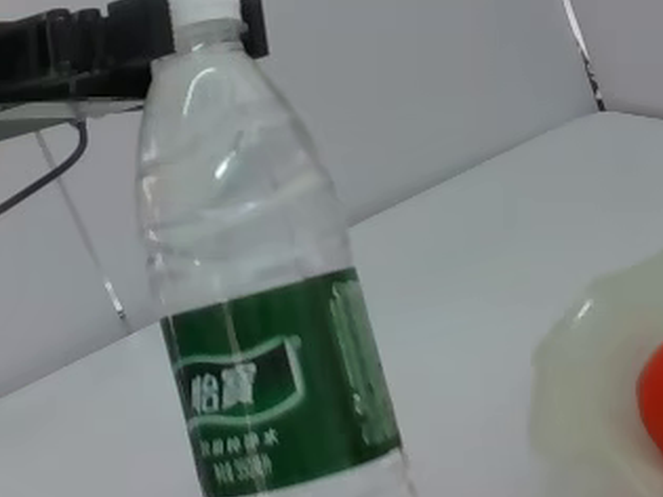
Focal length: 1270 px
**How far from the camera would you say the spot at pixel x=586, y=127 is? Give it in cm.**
99.8 centimeters

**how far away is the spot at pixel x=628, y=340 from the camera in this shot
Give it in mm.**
564 millimeters

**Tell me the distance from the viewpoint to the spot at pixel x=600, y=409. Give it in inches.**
20.9 inches

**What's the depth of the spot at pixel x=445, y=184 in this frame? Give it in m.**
0.991 meters

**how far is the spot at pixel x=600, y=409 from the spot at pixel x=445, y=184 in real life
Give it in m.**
0.475 meters

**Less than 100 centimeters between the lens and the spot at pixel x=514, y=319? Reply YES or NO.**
YES

